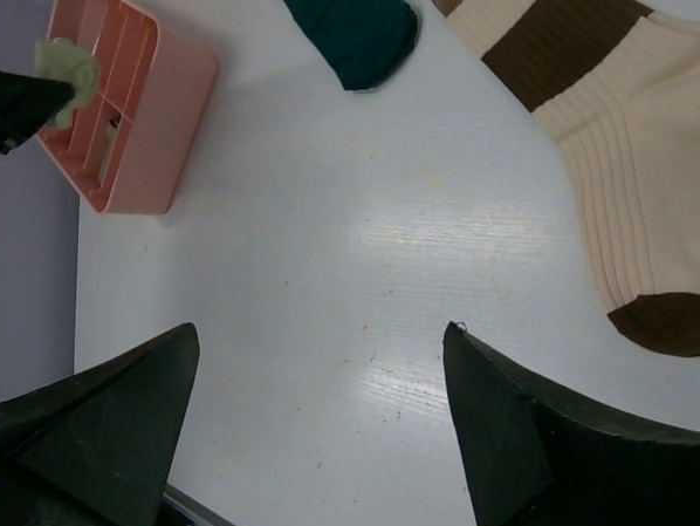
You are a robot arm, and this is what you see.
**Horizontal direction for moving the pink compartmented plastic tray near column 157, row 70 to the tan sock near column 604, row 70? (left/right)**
right

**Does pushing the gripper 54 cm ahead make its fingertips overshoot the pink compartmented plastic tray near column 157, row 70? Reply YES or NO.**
YES

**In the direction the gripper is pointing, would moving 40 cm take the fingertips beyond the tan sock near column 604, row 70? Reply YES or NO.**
YES

